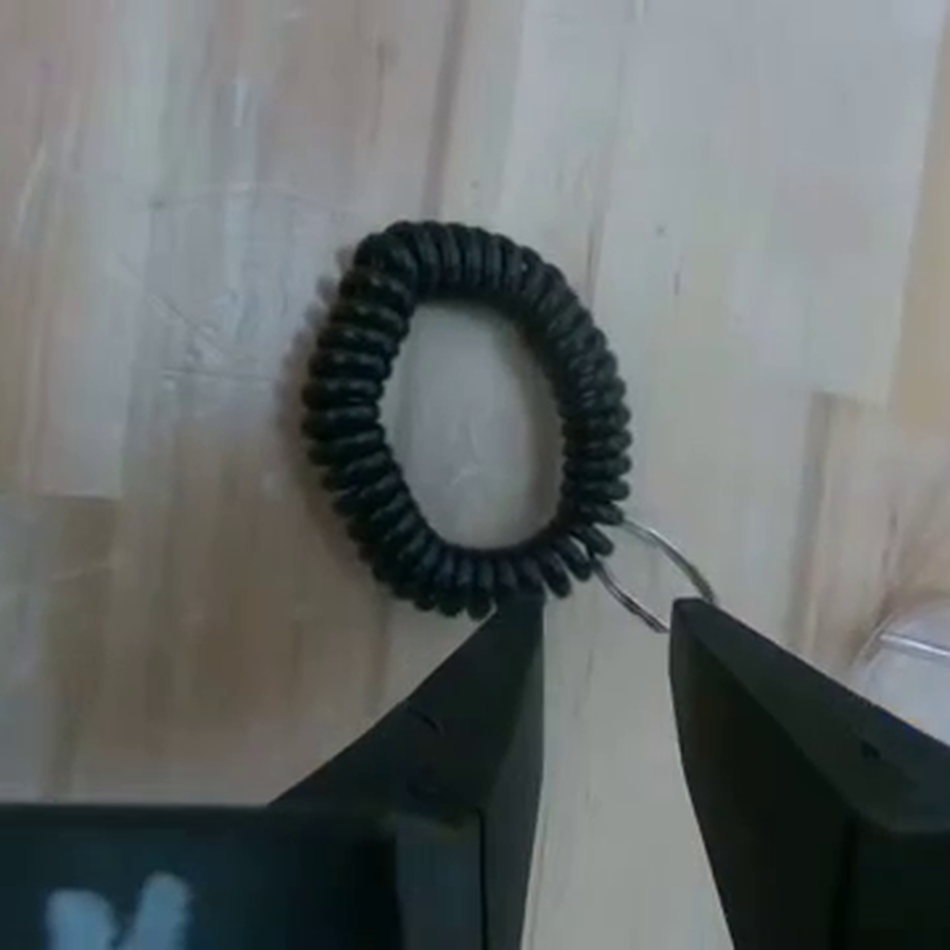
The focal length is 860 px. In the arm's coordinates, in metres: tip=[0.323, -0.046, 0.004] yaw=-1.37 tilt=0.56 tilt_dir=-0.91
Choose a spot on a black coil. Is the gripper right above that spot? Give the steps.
Black coil: at (420, 262)
Spot straight below the gripper: (552, 597)
Error right in the image ≈ -0.019 m
Error up in the image ≈ 0.045 m
Image right, in the arm's axes = (cos(yaw), sin(yaw)) = (cos(-1.37), sin(-1.37)) = (0.199, -0.980)
Image up, in the arm's axes = (-sin(yaw), cos(yaw)) = (0.980, 0.199)
Move = error right × image right + error up × image up = -0.019 × (0.199, -0.980) + 0.045 × (0.980, 0.199) = (0.040, 0.028) m
Target = tip + move = (0.323, -0.046) + (0.040, 0.028) = (0.363, -0.018) m
Length of the move = √(0.040² + 0.028²) = 0.049 m
Lined up (within 0.02 m)? 0.049 ≥ 0.02, so no
